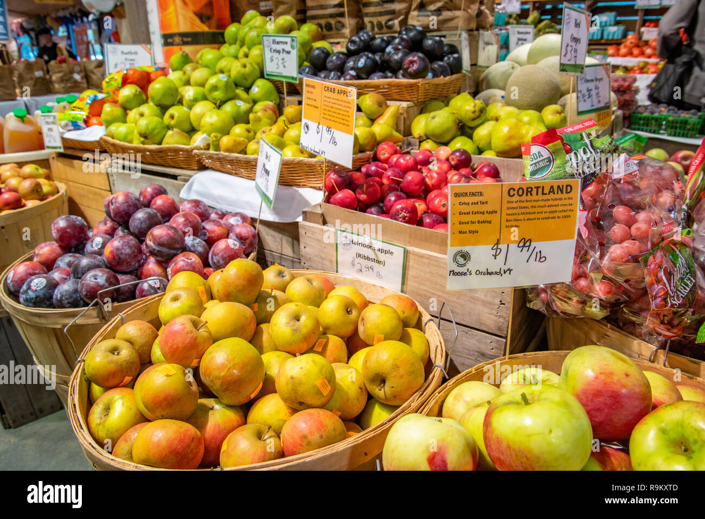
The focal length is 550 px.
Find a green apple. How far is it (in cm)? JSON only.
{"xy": [537, 430], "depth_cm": 46.6}
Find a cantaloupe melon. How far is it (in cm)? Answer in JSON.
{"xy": [531, 89], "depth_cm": 129.1}
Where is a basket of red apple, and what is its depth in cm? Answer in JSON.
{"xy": [254, 375], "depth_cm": 62.9}
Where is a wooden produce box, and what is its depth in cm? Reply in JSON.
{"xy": [430, 286], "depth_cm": 81.8}
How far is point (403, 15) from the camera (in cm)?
148.7
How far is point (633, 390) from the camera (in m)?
0.52
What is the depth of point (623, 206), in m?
0.71
